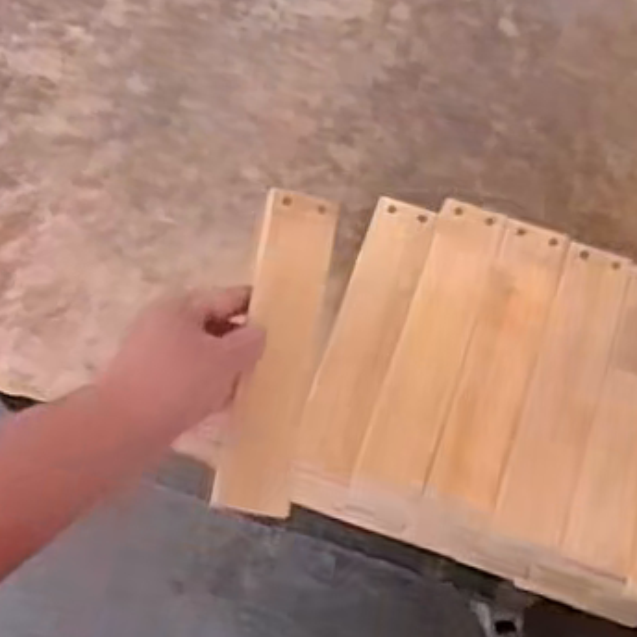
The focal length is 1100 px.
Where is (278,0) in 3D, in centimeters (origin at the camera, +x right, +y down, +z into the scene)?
(-3.4, -26.6, 91.3)

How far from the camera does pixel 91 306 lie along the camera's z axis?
805 mm

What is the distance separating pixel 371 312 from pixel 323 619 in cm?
76.5

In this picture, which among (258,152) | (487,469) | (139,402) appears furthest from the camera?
(258,152)

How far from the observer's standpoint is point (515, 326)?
25.98 inches

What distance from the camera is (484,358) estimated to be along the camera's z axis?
65.3 cm

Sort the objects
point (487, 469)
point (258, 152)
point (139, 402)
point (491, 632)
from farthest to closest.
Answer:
point (491, 632)
point (258, 152)
point (487, 469)
point (139, 402)

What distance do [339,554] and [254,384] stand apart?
0.808m

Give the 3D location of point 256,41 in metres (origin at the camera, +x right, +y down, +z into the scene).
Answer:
(-0.051, -0.228, 0.898)

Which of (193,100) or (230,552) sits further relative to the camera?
(230,552)

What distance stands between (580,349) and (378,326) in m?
0.127

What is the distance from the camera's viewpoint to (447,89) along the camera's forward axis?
873 millimetres

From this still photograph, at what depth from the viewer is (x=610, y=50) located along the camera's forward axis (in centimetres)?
89.9

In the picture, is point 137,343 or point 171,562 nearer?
point 137,343

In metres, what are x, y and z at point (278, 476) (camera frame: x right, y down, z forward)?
(-0.021, 0.084, 0.599)

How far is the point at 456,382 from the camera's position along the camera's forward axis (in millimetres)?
649

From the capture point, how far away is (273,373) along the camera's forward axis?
60.8cm

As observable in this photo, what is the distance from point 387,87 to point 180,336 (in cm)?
39.1

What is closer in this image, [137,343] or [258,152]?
[137,343]

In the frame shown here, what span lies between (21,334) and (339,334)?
253 millimetres

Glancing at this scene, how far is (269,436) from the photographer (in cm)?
60.2

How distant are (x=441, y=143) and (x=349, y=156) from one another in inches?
2.97

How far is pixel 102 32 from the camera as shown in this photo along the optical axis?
0.902 metres
